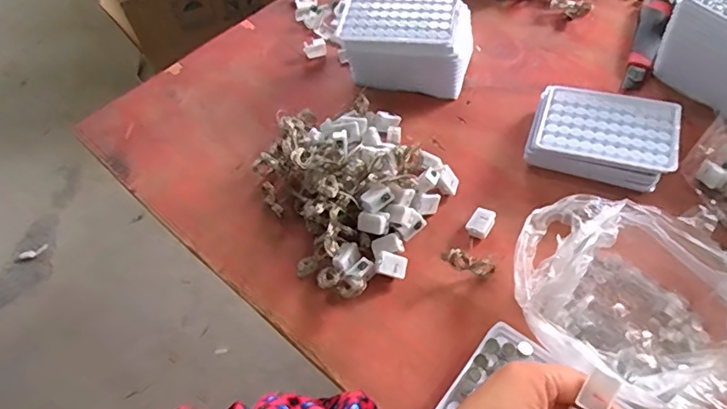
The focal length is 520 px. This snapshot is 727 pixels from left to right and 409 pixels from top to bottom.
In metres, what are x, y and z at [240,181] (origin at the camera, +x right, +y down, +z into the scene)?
(-0.127, -0.024, 0.558)

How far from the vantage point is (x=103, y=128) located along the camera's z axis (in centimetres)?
61.2

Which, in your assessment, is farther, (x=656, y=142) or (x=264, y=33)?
(x=264, y=33)

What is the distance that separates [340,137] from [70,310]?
33.01 inches

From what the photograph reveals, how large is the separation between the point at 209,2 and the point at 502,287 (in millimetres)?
1082

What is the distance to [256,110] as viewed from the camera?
60.4cm

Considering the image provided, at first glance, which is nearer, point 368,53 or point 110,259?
point 368,53

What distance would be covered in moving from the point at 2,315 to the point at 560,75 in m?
1.105

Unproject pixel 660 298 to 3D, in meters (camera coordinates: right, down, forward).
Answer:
(0.260, 0.082, 0.427)

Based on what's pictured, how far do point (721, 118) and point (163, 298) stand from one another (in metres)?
0.991

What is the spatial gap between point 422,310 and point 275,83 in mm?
343

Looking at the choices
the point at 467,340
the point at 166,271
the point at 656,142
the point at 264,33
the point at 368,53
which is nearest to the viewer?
the point at 467,340

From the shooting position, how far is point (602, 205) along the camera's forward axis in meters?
0.420

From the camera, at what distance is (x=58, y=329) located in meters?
1.056

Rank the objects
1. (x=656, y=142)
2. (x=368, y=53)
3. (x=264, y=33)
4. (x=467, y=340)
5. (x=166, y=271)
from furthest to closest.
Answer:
(x=166, y=271), (x=264, y=33), (x=368, y=53), (x=656, y=142), (x=467, y=340)

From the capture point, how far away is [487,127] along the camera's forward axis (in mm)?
568

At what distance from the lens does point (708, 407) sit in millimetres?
336

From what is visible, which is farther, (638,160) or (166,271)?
(166,271)

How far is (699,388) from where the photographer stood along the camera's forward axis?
1.136 ft

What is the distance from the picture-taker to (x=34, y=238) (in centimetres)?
116.0

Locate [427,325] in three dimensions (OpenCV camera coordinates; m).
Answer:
(0.056, 0.104, 0.436)

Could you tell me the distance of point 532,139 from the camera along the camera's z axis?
510 mm

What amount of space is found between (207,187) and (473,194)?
0.278m
